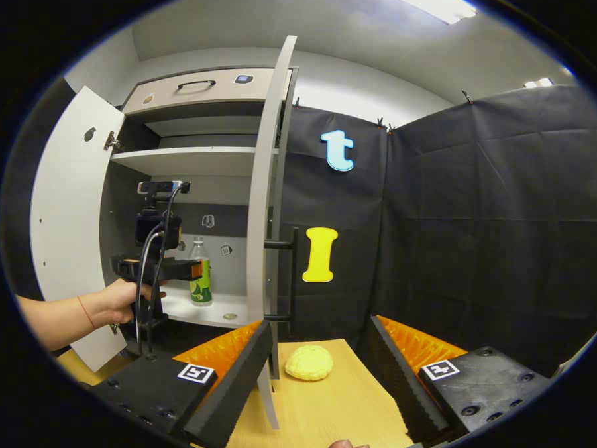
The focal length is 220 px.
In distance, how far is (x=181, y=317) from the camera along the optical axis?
0.424 metres

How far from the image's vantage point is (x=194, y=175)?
698 mm

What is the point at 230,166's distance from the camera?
0.557 metres

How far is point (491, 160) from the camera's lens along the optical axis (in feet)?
1.789

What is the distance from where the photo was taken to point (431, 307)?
74.5cm

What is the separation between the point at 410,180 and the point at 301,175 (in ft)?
1.925

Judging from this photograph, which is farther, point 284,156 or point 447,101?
point 447,101

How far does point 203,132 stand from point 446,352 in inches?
33.32

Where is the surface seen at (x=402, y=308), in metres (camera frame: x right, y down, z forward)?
(0.524, 0.494, 0.916)

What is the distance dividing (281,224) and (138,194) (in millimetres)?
670

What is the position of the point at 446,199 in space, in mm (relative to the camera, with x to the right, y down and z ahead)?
(651, -128, 769)

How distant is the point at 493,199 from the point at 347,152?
0.833 meters

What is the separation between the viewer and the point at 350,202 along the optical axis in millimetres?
1137

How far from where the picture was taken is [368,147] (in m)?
1.188

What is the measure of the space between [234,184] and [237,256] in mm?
288

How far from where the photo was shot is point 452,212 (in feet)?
2.413

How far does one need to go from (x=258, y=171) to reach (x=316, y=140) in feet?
3.411

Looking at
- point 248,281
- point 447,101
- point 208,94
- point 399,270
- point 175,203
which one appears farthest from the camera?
point 447,101

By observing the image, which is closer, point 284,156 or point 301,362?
point 284,156

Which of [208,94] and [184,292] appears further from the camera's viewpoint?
[184,292]

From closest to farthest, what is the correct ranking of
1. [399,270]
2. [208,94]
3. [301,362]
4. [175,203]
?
[208,94], [301,362], [175,203], [399,270]

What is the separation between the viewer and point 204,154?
455mm

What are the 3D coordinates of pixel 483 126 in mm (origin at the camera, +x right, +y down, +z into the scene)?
(785, -488, 564)
